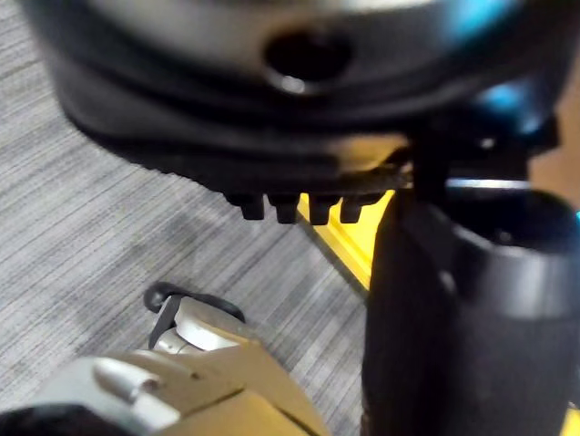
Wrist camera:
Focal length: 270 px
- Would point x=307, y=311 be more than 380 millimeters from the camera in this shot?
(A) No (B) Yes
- B
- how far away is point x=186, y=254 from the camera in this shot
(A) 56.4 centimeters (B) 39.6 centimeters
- A
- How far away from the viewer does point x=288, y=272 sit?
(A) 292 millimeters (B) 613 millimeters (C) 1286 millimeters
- B
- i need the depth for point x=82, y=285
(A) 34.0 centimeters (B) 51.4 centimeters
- B
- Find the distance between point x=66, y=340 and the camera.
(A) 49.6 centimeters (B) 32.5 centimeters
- A
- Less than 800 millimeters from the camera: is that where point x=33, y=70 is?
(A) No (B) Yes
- B
